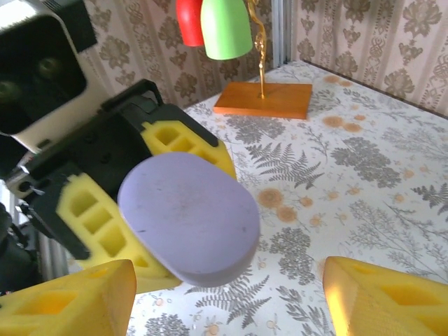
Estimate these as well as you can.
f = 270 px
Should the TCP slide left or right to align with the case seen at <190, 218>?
left
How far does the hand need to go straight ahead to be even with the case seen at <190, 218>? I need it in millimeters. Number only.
11
